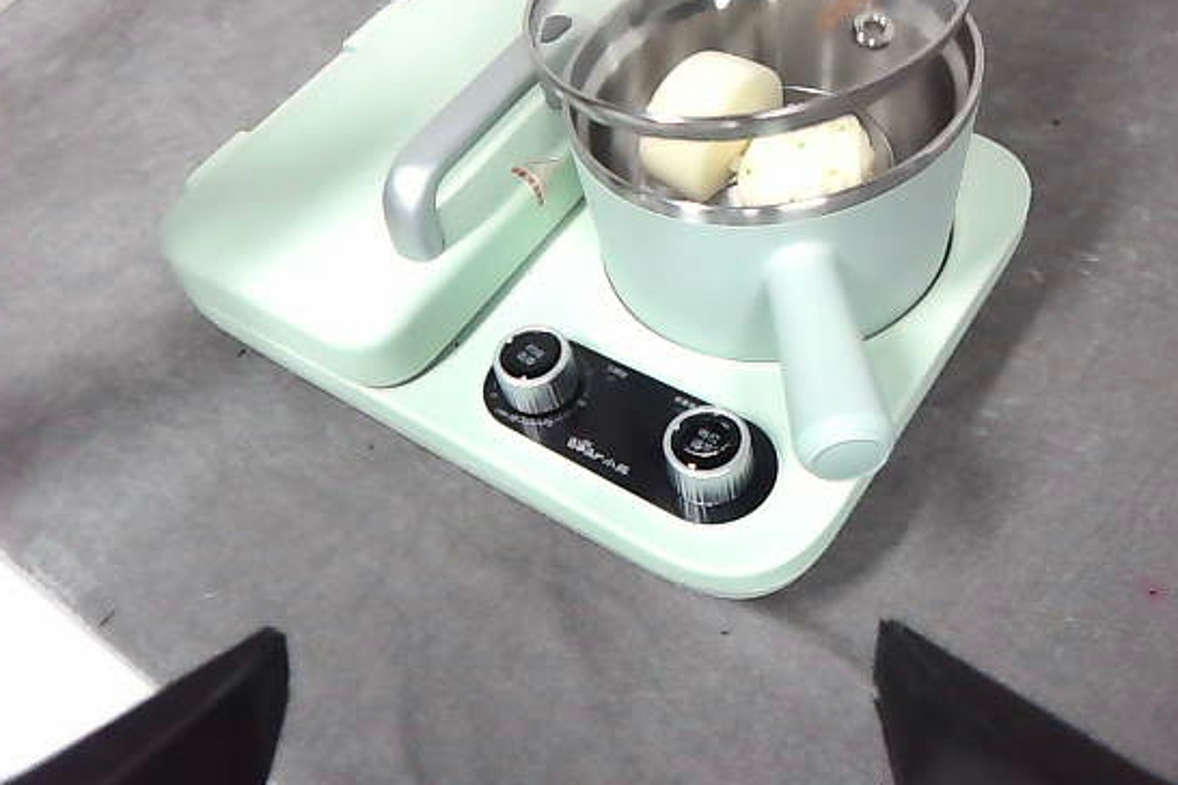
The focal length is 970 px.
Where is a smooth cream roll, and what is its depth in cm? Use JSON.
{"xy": [704, 102], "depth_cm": 38.2}
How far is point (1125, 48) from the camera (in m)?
0.545
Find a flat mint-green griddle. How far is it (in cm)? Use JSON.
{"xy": [337, 193], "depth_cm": 45.2}
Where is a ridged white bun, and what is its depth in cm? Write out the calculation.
Pixel: (805, 156)
Edges: (735, 180), (869, 149)
Size in the image = sqrt((869 - 735)^2 + (180 - 149)^2) = 138 px
Real size: about 5.0 cm
Distance from the camera = focal length * real size / size in the image = 970 * 5.0 / 138 = 35.1 cm
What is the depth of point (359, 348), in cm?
40.8
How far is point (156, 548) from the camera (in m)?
0.468
